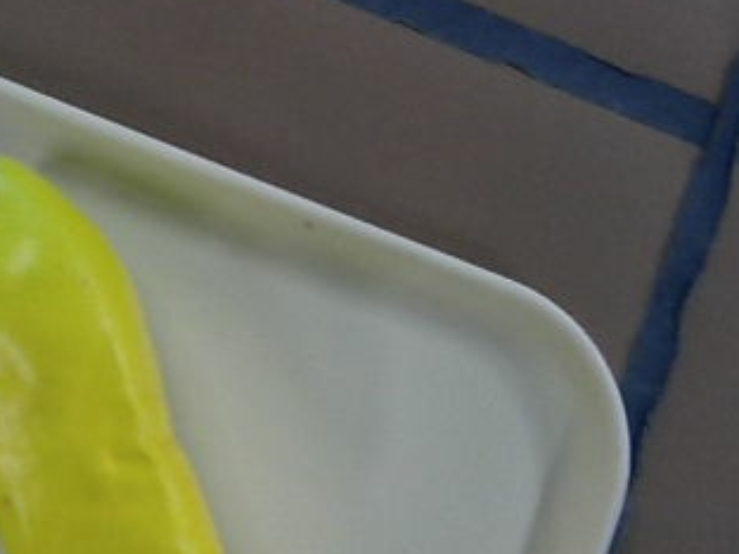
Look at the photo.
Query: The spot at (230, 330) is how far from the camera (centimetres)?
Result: Around 20.9 cm.
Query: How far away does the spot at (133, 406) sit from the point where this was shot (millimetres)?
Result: Around 181 mm.
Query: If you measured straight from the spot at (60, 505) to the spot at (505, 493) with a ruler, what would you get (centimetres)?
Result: Around 8.6 cm.
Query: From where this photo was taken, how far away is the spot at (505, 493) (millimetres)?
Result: Around 218 mm.
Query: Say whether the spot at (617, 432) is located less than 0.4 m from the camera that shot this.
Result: Yes.
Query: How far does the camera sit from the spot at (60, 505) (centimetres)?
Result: Around 17.9 cm.
